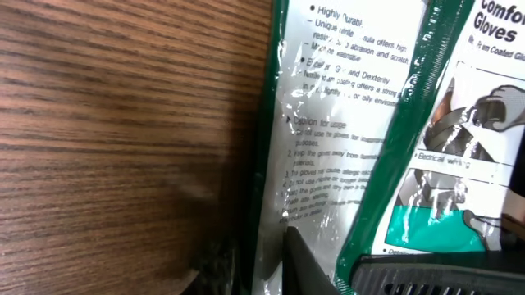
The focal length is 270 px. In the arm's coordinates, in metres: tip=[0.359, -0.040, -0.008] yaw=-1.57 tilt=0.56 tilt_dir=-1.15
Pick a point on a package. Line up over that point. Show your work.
Package: pixel (344, 123)
Spot straight below the gripper: (260, 242)
Error right in the picture ≈ 0.034 m
Error up in the picture ≈ 0.041 m
Picture right, in the arm's axes = (cos(yaw), sin(yaw)) = (cos(-1.57), sin(-1.57)) = (0.001, -1.000)
Picture up, in the arm's axes = (-sin(yaw), cos(yaw)) = (1.000, 0.001)
Move = error right × picture right + error up × picture up = 0.034 × (0.001, -1.000) + 0.041 × (1.000, 0.001) = (0.041, -0.034) m
New position = tip + move = (0.359, -0.040) + (0.041, -0.034) = (0.400, -0.074) m
Distance to move = √(0.041² + (-0.034)²) = 0.053 m
Already lined up (within 0.02 m)? 0.053 ≥ 0.02, so no
